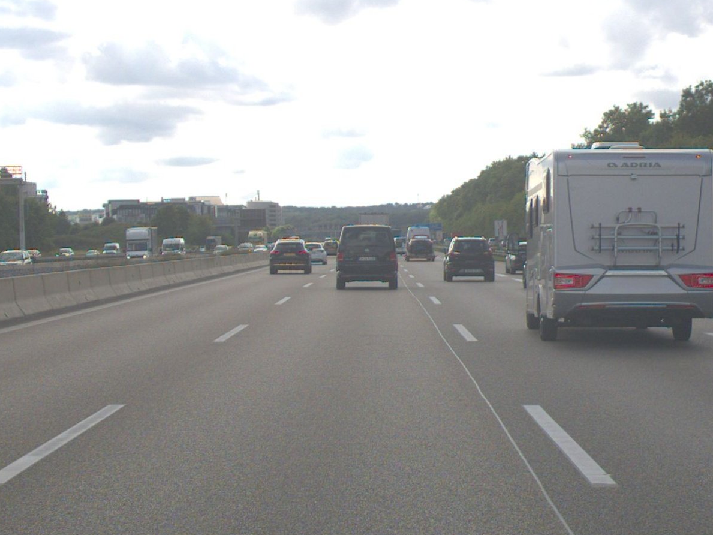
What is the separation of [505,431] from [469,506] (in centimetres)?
459

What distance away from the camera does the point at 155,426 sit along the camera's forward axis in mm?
16364

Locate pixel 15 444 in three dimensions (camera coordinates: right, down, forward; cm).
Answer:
(-247, 128, 1495)

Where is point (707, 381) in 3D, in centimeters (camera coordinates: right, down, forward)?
(364, 118, 2124)

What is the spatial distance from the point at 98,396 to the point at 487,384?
4.06 m

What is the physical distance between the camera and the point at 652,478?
12.8m

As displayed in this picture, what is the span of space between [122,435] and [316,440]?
156 centimetres

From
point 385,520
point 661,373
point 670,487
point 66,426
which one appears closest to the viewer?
point 385,520

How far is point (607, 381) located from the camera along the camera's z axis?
21.4 m

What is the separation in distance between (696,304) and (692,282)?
31cm

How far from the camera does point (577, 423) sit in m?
16.5

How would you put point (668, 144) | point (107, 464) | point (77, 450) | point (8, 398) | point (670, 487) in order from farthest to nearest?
point (668, 144) → point (8, 398) → point (77, 450) → point (107, 464) → point (670, 487)

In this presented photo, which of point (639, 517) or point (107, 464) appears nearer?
point (639, 517)

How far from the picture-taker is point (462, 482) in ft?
41.7

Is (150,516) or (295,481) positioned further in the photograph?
(295,481)

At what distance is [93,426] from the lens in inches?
638

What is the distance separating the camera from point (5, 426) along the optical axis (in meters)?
16.2

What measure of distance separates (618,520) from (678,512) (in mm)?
486

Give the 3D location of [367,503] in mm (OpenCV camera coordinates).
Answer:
(66, 1336, 11706)

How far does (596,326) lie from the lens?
29.5 meters

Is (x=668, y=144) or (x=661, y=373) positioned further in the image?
(x=668, y=144)

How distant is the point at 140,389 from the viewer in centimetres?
2016

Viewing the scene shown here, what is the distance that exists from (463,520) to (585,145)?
16.7 meters
